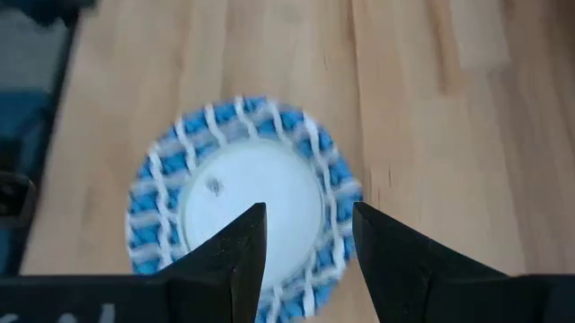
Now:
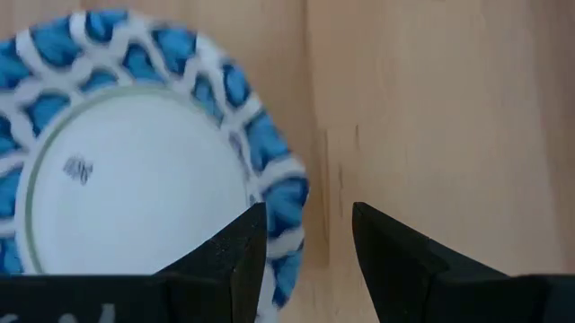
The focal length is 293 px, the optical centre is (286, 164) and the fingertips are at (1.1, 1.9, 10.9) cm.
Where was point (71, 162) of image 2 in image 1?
[211, 182]
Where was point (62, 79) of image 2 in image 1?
[220, 133]
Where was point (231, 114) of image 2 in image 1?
[320, 158]
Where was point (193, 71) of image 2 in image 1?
[299, 130]
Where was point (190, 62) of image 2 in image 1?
[298, 124]
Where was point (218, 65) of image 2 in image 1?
[315, 128]
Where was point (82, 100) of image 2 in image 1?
[226, 147]
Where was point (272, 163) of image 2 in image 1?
[341, 183]
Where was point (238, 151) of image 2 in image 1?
[320, 180]
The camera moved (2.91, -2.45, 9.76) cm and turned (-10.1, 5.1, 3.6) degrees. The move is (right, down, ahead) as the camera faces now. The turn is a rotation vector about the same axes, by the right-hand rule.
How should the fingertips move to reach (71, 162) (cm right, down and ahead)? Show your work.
In image 1: (211, 182)
Lens distortion: small
Without the rotation = (211, 182) rotated by (10.1, -5.1, -3.6) degrees = (182, 136)
Parallax in x = 182 - 71 = 111 px
Pixels from centre = 182 - 286 = -104 px
Depth = (focal length · move right - pixels from centre · move ahead) / parallax = (293 · 2.91 - (-104) · 9.76) / 111 = (852.63 - (-1015.04)) / 111 = 1867.67 / 111 = 16.8 cm
Right of the camera ≈ -12.5 cm
Down from the camera ≈ -0.1 cm
From the fingertips = (right, down, depth) - fingertips = (-12.5, -0.1, 16.8) - (1.1, 1.9, 10.9) = (-13.6, -2.0, 5.9) cm
Would closing now pinch that exact spot? no
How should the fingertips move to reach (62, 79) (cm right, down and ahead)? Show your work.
In image 1: (220, 133)
Lens distortion: small
Without the rotation = (220, 133) rotated by (10.1, -5.1, -3.6) degrees = (185, 83)
Parallax in x = 185 - 62 = 123 px
Pixels from centre = 185 - 286 = -101 px
Depth = (focal length · move right - pixels from centre · move ahead) / parallax = (293 · 2.91 - (-101) · 9.76) / 123 = (852.63 - (-985.76)) / 123 = 1838.39 / 123 = 14.9 cm
Right of the camera = (x - centre x) · depth / focal length = (62 - 286) · 14.9 / 293 = -11.4 cm
Down from the camera = (y - centre y) · depth / focal length = (79 - 164) · 14.9 / 293 = -4.3 cm
From the fingertips = (right, down, depth) - fingertips = (-11.4, -4.3, 14.9) - (1.1, 1.9, 10.9) = (-12.5, -6.2, 4.0) cm
Would closing now pinch that exact spot? no
